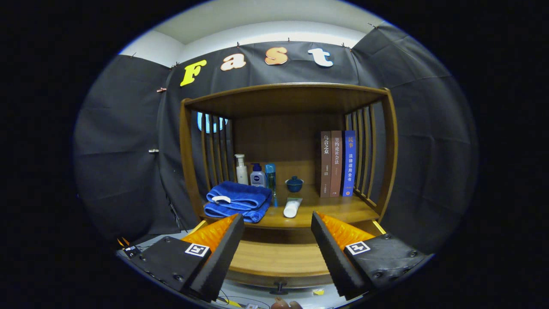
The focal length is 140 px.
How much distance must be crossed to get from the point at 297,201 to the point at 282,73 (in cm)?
106.2

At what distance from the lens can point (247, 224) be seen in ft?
1.065

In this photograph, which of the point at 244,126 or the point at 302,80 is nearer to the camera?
the point at 244,126

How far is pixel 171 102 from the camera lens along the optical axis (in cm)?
90.9

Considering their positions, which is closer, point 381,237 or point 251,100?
point 381,237

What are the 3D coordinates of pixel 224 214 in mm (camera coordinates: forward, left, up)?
(334, 143, -167)

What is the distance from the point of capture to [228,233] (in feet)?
0.309

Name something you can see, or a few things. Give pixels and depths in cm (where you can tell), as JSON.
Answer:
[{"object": "white tube", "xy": [292, 207], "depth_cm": 37.4}, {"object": "small blue lidded cup", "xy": [294, 184], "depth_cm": 52.7}, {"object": "folded blue towel", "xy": [238, 199], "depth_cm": 36.9}, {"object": "wooden top shelf", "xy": [287, 96], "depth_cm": 33.5}, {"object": "pale floor", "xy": [317, 292]}, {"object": "countertop", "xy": [339, 208], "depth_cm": 38.1}]

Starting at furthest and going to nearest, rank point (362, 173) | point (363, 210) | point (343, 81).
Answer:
point (343, 81)
point (362, 173)
point (363, 210)

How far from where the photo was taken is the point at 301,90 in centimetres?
28.7

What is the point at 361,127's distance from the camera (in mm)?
438

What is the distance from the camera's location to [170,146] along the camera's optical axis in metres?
0.972

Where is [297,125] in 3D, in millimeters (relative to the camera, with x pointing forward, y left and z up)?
(614, -91, 178)

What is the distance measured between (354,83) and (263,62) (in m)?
0.820

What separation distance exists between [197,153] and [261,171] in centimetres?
72.9

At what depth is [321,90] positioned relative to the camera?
27.8 centimetres

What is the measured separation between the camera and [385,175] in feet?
0.940

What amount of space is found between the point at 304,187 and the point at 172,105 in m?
1.326
